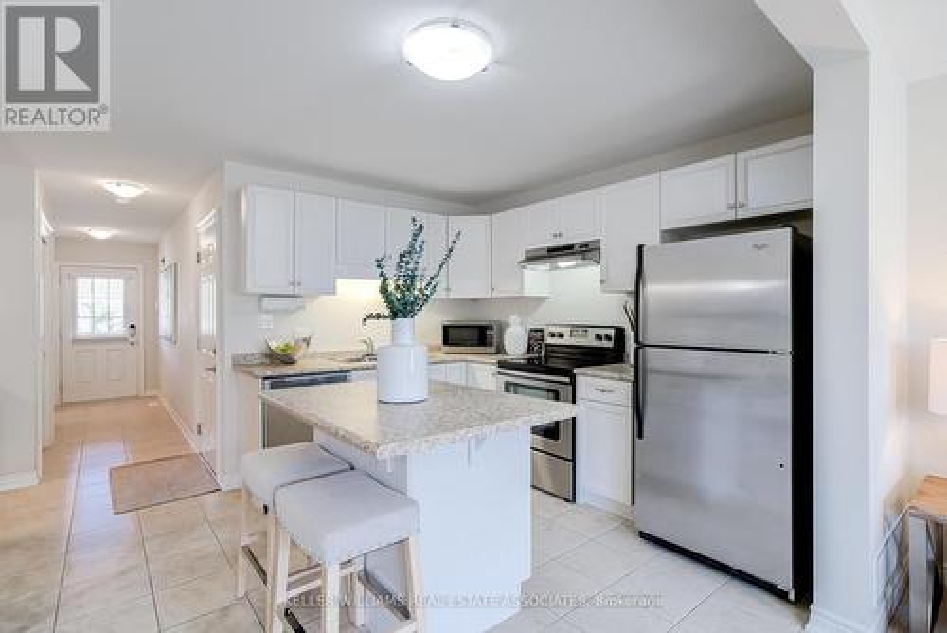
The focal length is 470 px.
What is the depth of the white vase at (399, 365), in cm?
183.3
